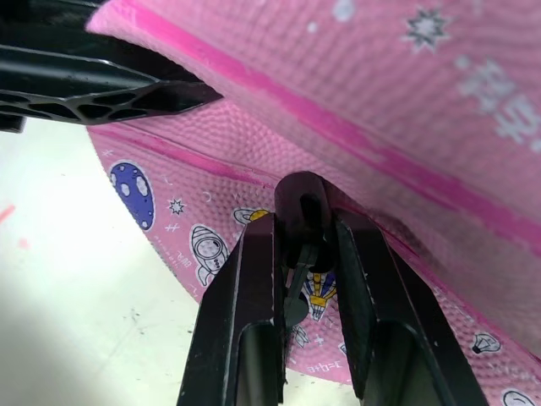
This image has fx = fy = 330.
| depth reading for point 61,348 | 18.6 centimetres. |
| closer to viewer point 462,71 vs point 420,271 | Point 462,71. |
| point 107,164 distance from point 61,348 | 14.1 centimetres. |
| point 9,37 or point 107,164 farther away | Point 107,164. |
| point 9,37 / point 420,271 distance | 11.3 centimetres. |
| point 55,95 camera distance | 7.2 centimetres. |
| viewer distance to point 305,368 | 11.8 centimetres. |
| Euclidean point 305,368–point 462,71 | 10.6 centimetres. |
